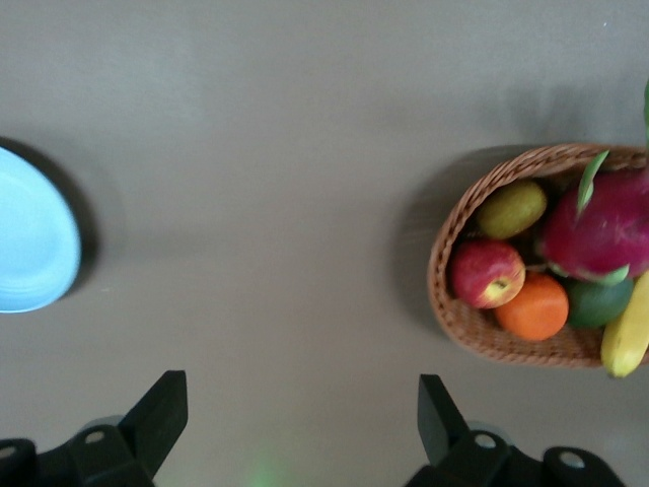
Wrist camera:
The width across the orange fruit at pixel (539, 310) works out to 6.9 centimetres.
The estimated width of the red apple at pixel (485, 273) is 7.1 centimetres.
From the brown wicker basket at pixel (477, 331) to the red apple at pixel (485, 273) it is 9.6 centimetres.
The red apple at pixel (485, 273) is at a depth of 38.2 centimetres.
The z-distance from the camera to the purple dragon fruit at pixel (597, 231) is 33.9 centimetres.
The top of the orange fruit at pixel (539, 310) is 7.8 centimetres above the tabletop.
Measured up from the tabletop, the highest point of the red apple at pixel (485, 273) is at 7.9 centimetres.
